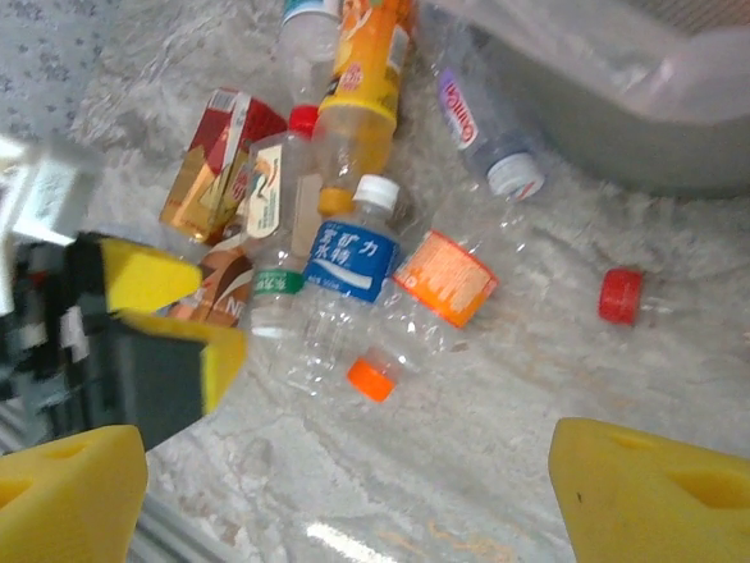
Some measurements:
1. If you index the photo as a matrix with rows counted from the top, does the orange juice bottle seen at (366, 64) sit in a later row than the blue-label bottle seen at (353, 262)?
no
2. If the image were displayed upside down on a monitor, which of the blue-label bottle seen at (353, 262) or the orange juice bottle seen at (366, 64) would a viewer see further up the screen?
the blue-label bottle
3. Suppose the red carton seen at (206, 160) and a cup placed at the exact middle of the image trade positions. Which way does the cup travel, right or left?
left
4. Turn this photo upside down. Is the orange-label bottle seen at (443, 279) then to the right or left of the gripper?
left
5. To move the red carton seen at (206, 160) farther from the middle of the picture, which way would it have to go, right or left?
left
